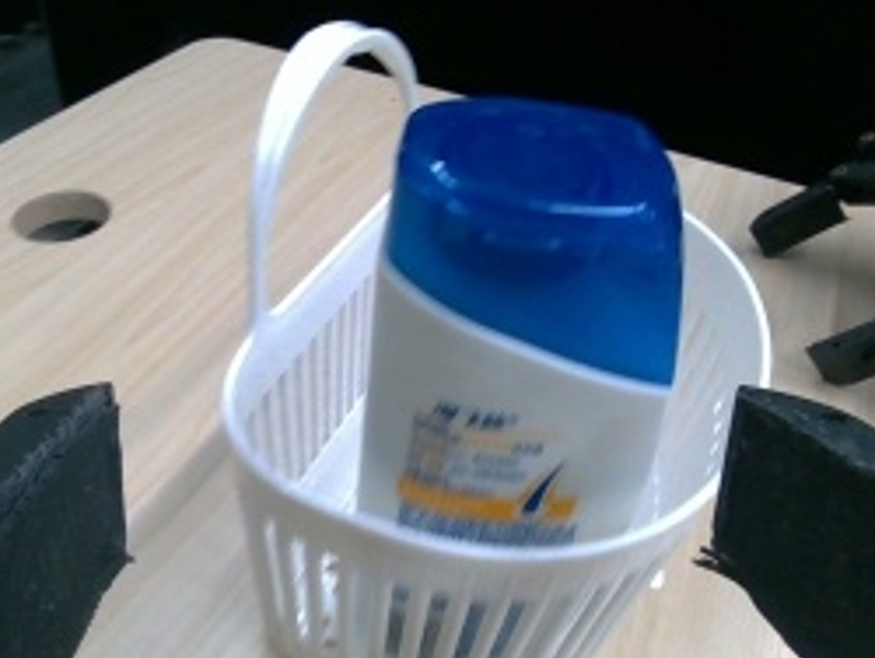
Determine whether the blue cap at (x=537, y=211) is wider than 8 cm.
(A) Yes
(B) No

B

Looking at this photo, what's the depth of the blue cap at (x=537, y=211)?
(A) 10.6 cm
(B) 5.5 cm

A

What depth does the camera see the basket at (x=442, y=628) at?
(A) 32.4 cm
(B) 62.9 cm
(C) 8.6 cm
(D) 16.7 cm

D

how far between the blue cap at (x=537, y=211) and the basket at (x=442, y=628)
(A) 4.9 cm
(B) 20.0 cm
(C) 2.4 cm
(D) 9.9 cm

D

